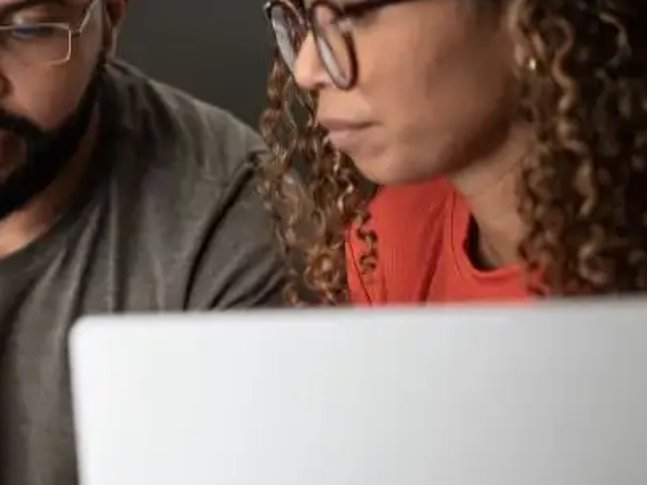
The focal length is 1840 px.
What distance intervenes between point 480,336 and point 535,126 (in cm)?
48

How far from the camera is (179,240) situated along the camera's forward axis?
147 centimetres

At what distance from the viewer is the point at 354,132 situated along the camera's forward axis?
1.04m

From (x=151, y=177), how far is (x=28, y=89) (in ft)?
0.58

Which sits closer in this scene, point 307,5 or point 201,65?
point 307,5

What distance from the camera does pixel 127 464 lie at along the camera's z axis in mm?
583

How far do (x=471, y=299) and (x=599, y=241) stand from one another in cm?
17

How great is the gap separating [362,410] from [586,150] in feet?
1.50

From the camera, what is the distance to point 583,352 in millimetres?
549

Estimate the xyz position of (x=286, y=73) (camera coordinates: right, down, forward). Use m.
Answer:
(-0.03, -0.12, 1.31)

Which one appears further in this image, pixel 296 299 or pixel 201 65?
pixel 201 65

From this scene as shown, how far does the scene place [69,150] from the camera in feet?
4.67

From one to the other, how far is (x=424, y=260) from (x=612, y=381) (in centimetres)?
69

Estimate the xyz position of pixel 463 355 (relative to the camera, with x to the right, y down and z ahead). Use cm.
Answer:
(4, 3, 55)

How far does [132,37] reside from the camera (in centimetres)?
295

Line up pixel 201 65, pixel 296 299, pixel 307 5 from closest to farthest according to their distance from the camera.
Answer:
1. pixel 307 5
2. pixel 296 299
3. pixel 201 65

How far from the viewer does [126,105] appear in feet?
5.09

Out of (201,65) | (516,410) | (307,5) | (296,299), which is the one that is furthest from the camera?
(201,65)

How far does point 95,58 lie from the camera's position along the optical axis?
1429mm

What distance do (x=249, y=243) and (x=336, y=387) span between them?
91 centimetres

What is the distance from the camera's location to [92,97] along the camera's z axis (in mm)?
1443

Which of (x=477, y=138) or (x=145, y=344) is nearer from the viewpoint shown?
(x=145, y=344)

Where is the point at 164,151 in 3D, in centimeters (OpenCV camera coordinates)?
(-13, -8, 153)
